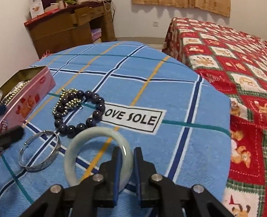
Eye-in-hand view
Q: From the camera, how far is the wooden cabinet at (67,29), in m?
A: 0.966 meters
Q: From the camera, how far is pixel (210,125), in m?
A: 0.126 meters
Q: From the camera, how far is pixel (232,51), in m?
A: 0.357 meters
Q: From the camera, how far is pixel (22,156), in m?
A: 0.137 meters
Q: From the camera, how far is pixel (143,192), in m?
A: 0.066 meters
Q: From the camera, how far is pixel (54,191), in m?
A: 0.056 meters
